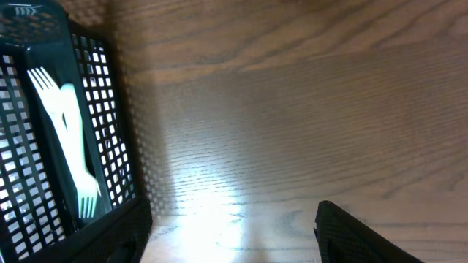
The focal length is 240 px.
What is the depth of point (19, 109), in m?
0.26
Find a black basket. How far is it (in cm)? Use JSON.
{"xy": [46, 41], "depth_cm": 26.1}
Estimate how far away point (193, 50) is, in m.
0.27
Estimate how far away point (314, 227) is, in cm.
30.3
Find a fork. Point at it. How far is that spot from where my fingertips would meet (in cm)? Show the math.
Where the fingertips would meet: pixel (231, 217), depth ~ 9.5 cm
Fork: pixel (59, 101), depth ~ 27.5 cm
Forward = object depth - fingertip depth = 27.5 - 9.5 = 18.0 cm
Right of the fingertips ~ -20.1 cm
Down from the fingertips ~ -6.9 cm
Distance = sqrt(forward**2 + right**2 + down**2) = sqrt(18.0**2 + (-20.1)**2 + (-6.9)**2) = 27.8 cm
